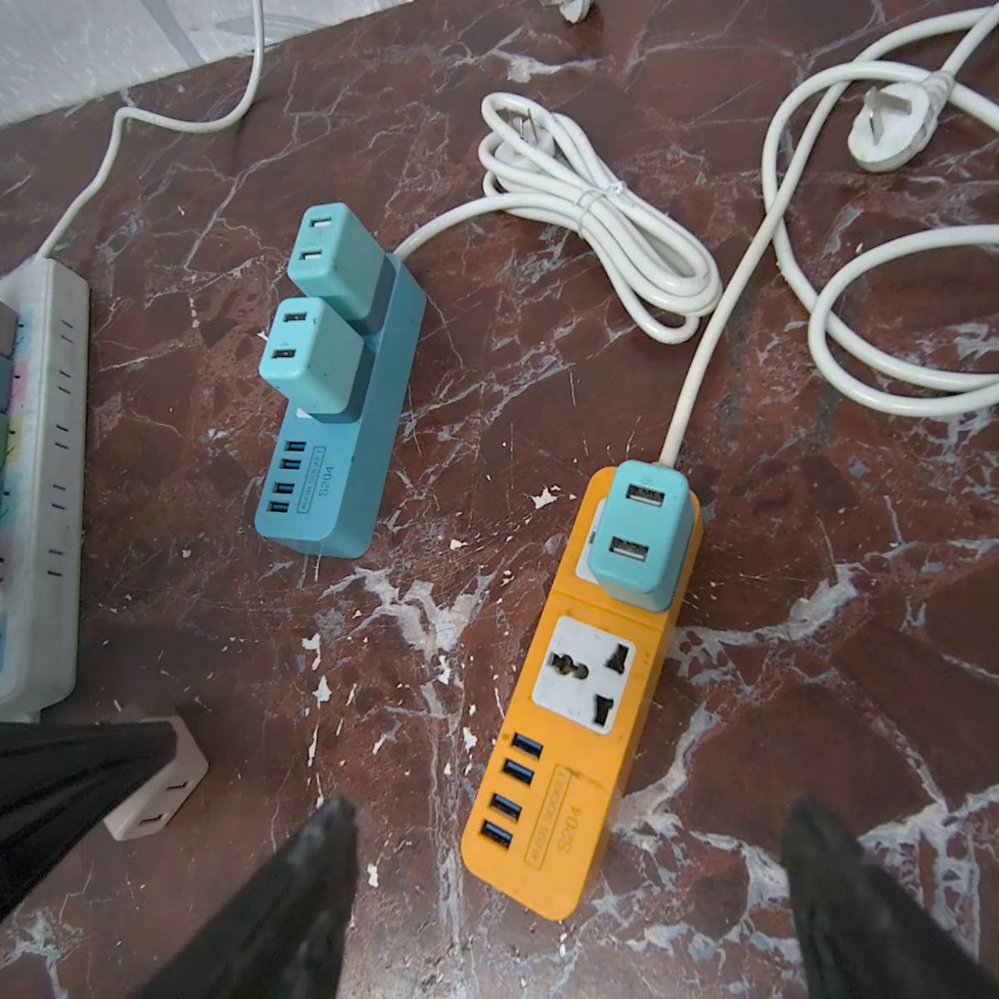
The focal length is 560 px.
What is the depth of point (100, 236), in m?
0.454
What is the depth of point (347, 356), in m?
0.275
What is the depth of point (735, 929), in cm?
21.1
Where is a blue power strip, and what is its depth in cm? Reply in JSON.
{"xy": [330, 459], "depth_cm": 28.7}
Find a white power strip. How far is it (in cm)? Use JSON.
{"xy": [20, 678], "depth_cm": 29.7}
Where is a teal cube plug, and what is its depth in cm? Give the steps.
Pixel: (314, 359)
Edge pixels: (303, 411), (333, 309)
Size in the image = sqrt((333 - 303)^2 + (411 - 309)^2) = 106 px
True size ≈ 4.7 cm
Distance = focal length * true size / size in the image = 560 * 4.7 / 106 = 24.8 cm
